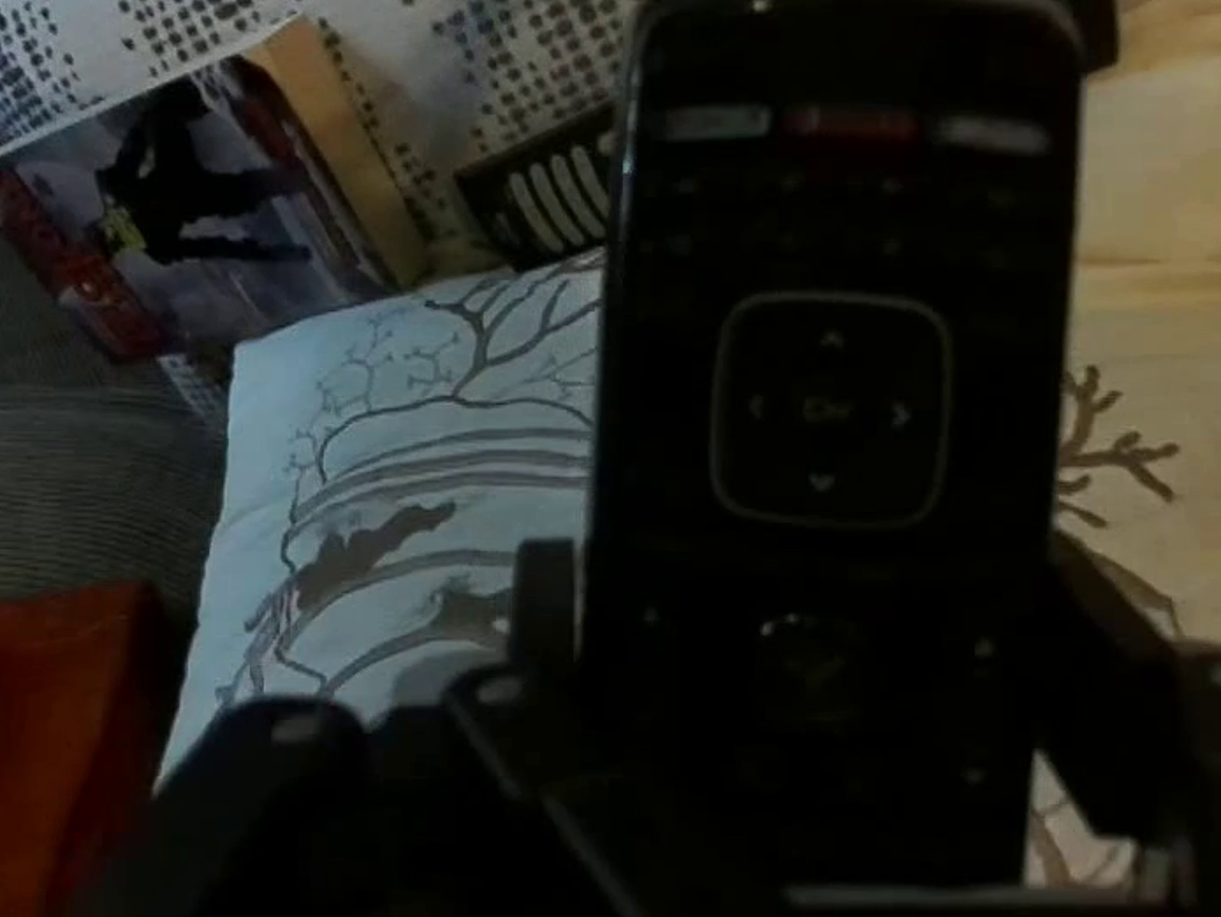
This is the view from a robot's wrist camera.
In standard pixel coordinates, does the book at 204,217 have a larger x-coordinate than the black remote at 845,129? no
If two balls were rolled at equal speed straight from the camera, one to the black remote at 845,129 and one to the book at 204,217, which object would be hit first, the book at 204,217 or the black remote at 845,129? the black remote
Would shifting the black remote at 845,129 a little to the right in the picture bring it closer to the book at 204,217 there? no
